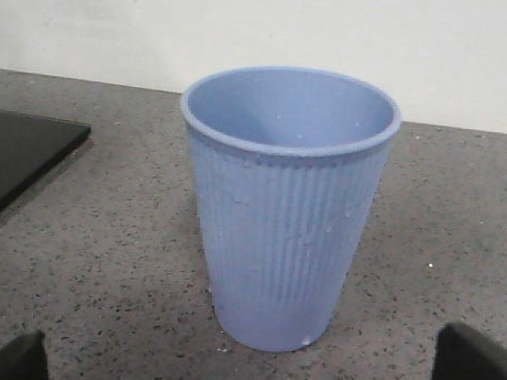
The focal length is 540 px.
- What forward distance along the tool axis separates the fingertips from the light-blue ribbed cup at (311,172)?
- Estimated 6.6 cm.
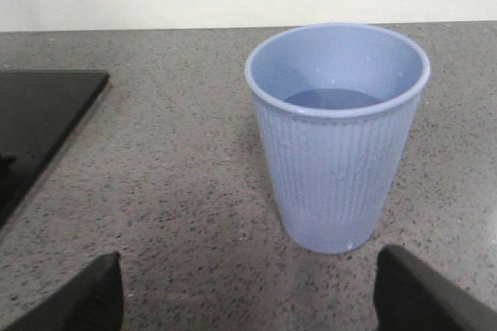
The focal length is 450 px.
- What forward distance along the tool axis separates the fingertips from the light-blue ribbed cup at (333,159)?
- Estimated 8.2 cm.
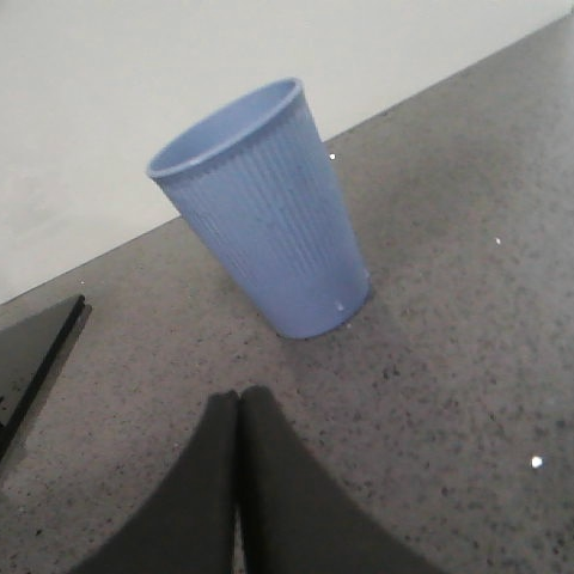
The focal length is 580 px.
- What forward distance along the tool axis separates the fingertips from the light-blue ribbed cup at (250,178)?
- Estimated 14.0 cm.
